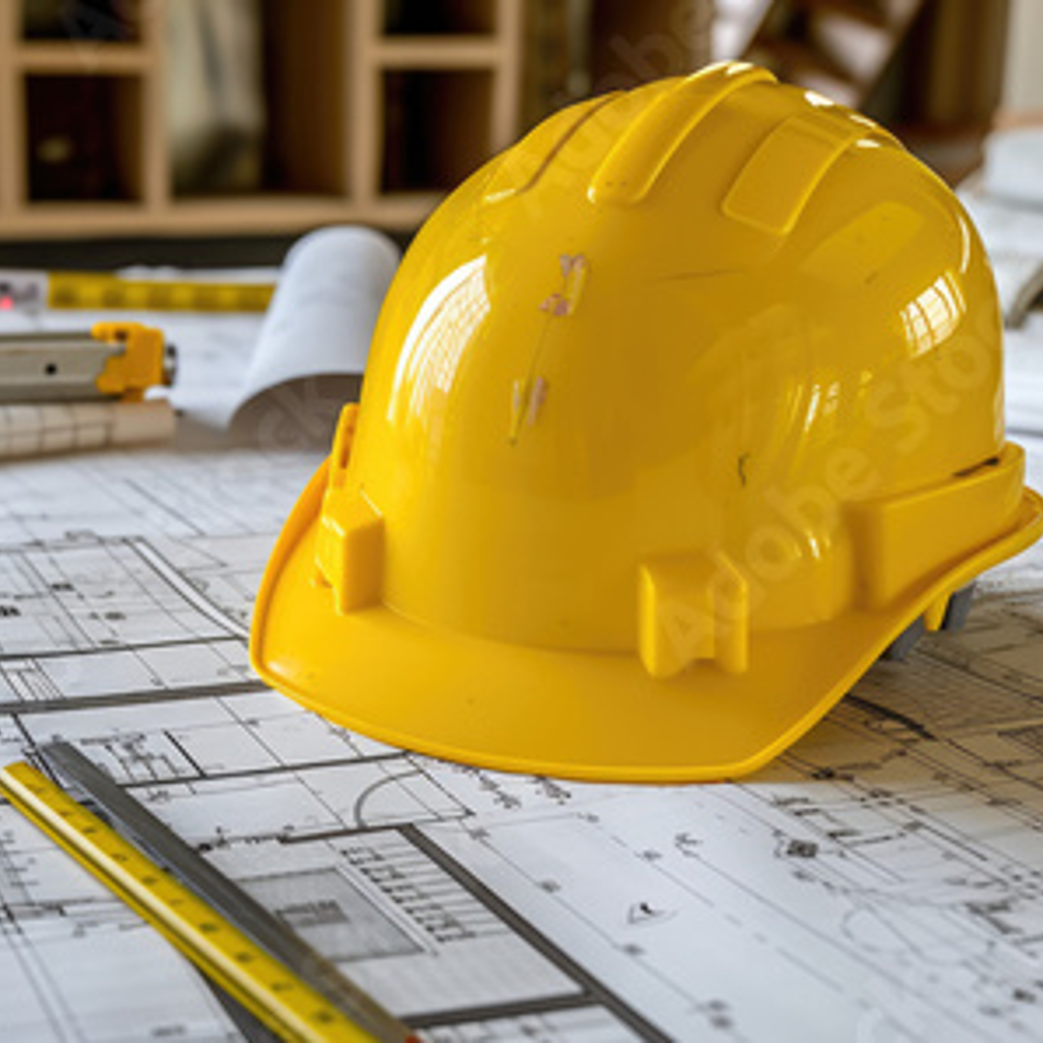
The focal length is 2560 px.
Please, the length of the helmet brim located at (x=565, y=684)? ~25.6 centimeters
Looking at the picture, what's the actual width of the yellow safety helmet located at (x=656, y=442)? ~20.8 centimeters
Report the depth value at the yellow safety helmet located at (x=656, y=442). ~84.0 centimeters
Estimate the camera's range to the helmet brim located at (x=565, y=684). ~84.9 centimeters
